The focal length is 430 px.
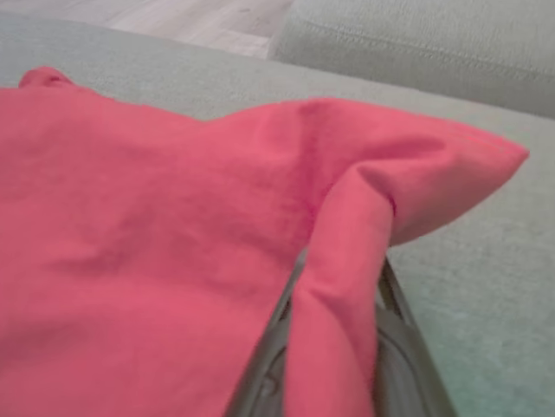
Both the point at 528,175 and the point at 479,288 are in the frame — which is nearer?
the point at 479,288

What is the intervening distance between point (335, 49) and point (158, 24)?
94.4 centimetres

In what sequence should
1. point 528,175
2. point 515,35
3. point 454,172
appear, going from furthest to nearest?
point 515,35
point 528,175
point 454,172

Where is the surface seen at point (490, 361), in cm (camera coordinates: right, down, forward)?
(7.5, 5.4, 14.0)

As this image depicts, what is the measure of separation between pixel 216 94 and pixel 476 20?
0.316 metres

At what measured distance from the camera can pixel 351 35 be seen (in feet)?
1.499

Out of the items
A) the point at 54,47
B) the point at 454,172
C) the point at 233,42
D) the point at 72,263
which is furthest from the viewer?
the point at 233,42

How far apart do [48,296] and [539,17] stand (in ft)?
1.673

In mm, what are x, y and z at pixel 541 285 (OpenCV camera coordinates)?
(109, 32, 162)

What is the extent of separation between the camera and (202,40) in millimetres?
1186

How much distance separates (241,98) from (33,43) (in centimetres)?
18.3

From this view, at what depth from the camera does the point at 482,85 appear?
16.31 inches

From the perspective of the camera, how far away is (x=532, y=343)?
14.4cm

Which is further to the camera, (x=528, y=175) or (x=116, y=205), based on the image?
(x=528, y=175)

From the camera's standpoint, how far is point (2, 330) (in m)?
0.107

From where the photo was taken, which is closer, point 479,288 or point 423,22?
point 479,288

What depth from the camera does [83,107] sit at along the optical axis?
0.144 metres

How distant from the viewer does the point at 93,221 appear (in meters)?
0.118

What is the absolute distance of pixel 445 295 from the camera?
160mm

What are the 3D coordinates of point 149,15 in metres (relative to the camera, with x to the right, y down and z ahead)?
(-0.366, -0.560, 1.307)

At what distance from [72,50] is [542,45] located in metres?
0.425

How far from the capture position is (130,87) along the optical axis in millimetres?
285

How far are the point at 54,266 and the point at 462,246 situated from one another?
15.1 centimetres
